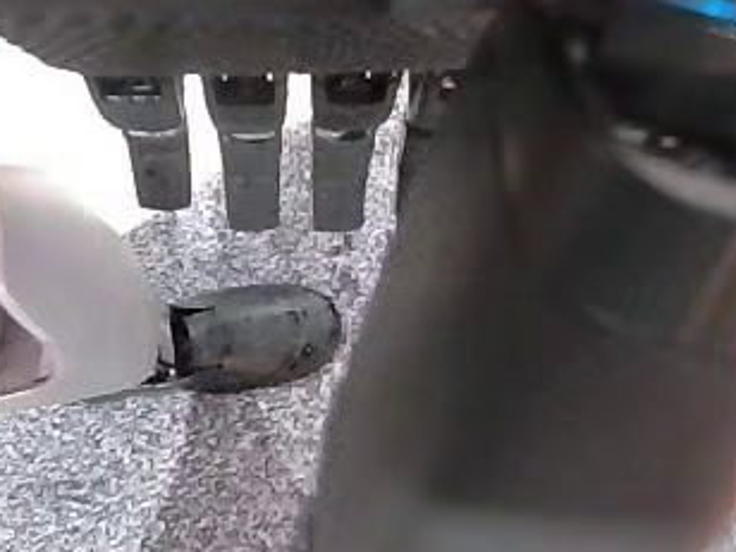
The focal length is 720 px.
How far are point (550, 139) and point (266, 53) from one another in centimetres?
3.8

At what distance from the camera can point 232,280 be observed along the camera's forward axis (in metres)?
0.49

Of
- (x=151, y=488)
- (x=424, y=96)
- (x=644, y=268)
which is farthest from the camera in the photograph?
(x=151, y=488)

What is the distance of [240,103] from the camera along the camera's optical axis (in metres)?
0.15

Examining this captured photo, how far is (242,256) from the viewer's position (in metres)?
0.50

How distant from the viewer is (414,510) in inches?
2.56

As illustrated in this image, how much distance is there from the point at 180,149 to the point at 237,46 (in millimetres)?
85

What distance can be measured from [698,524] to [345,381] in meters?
0.03

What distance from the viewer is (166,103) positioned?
131mm

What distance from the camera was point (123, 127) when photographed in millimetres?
141

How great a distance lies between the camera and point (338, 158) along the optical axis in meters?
0.17

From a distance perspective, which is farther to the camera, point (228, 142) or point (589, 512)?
point (228, 142)

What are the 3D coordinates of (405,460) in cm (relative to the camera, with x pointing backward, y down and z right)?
(-6.5, 1.6, 0.3)

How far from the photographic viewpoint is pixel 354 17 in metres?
0.07

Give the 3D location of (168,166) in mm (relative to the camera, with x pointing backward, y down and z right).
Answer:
(-164, -26, -47)

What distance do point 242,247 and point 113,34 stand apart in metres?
0.43

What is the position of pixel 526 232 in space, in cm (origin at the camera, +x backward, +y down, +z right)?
(-5.5, -0.3, 1.2)

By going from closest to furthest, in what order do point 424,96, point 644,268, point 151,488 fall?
point 644,268, point 424,96, point 151,488

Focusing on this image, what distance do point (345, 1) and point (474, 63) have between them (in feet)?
0.04

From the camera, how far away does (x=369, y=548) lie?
2.74 inches

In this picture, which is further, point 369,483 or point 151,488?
point 151,488
